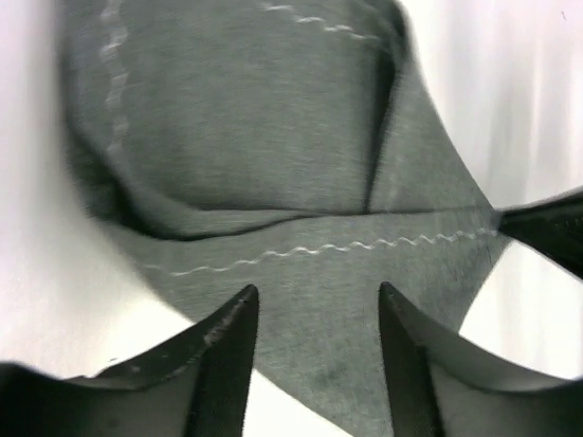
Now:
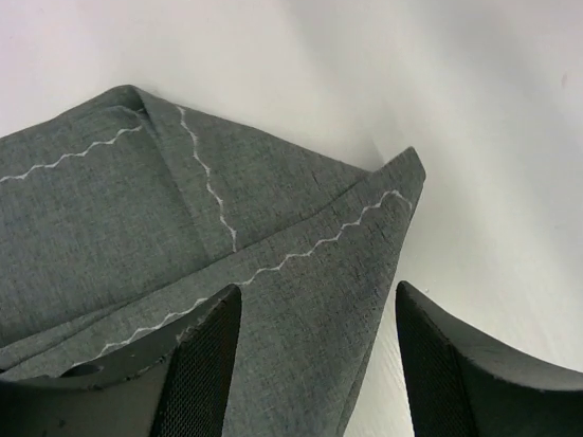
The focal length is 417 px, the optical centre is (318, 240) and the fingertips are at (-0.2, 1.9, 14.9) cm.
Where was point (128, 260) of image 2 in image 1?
[303, 167]
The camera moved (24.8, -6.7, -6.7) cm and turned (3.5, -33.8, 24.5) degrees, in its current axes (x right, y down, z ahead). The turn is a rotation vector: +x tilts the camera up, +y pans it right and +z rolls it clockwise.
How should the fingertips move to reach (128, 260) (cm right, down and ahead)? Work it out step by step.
In image 1: (303, 167)
Lens distortion: small
Without the rotation = (303, 167) rotated by (-3.5, 33.8, -24.5) degrees = (535, 141)
Disparity in x = 535 - 128 = 407 px
Pixels from centre = 535 - 318 = 217 px
Depth = (focal length * move right - pixels from centre * move ahead) / disparity = (417 * 24.8 - 217 * (-6.7)) / 407 = (10341.6 - (-1453.9)) / 407 = 11795.5 / 407 = 29.0 cm
Right of the camera ~ -13.4 cm
Down from the camera ~ 1.4 cm
Offset = (right, down, depth) - fingertips = (-13.4, 1.4, 29.0) - (-0.2, 1.9, 14.9) = (-13.2, -0.5, 14.1) cm
Would the fingertips close on that exact spot? no
